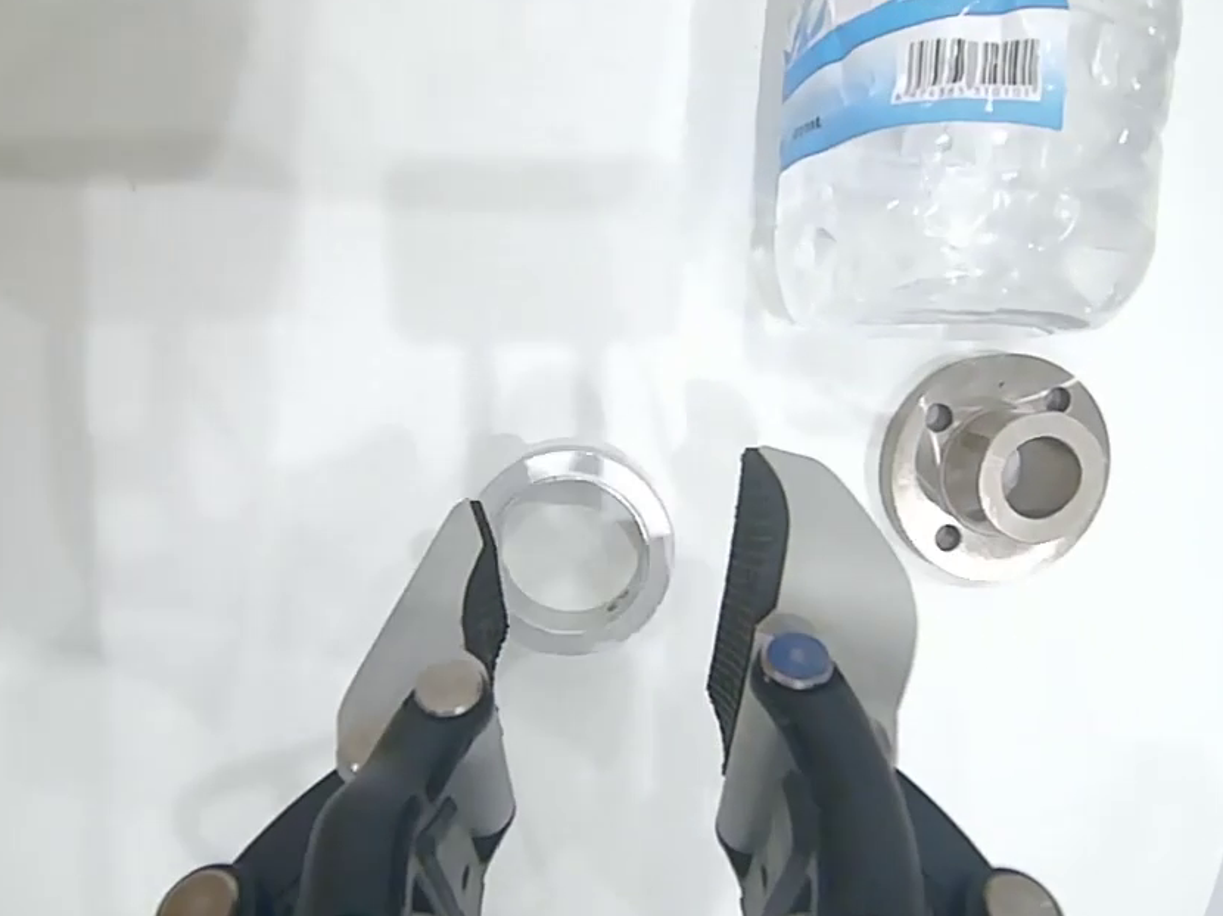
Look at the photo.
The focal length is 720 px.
### Toward the silver flange at 993,466: must the round metal flange at 562,471 shift left or right in the frame?
[a] right
[b] left
a

### Is the silver flange at 993,466 narrower than a width of 9cm?
[a] No
[b] Yes
b

